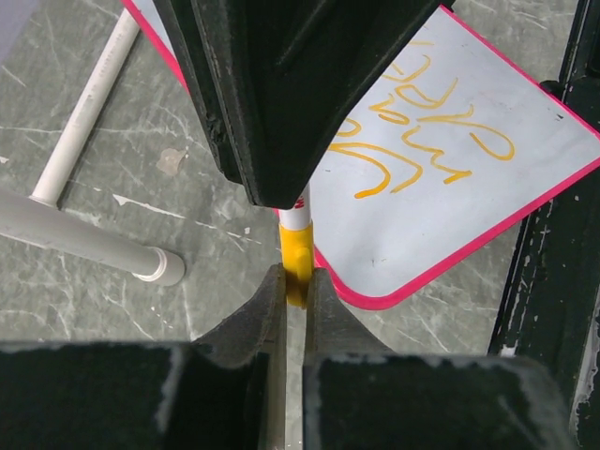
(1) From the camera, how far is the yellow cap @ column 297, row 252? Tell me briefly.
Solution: Estimated at 138 millimeters.
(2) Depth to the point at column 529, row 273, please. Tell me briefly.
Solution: The depth is 350 millimeters.
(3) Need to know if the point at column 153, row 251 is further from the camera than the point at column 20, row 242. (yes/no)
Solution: no
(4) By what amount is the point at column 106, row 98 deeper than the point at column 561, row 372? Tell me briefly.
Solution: Around 194 millimeters, I think.
